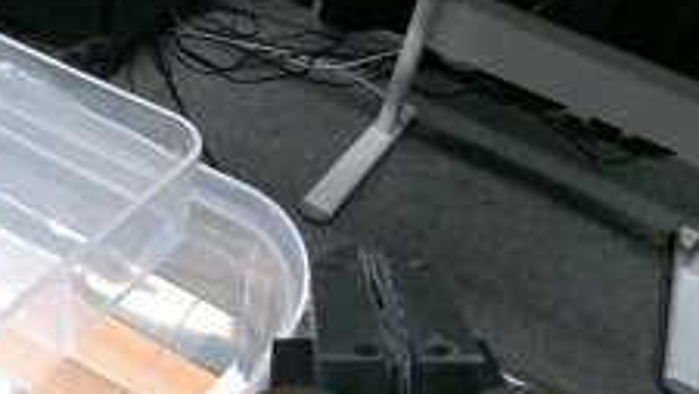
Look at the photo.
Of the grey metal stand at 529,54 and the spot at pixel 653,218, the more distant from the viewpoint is the spot at pixel 653,218.
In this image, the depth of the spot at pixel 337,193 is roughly 1.4 m.
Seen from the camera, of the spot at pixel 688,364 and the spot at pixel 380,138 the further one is the spot at pixel 380,138.
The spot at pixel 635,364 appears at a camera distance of 1.3 m.
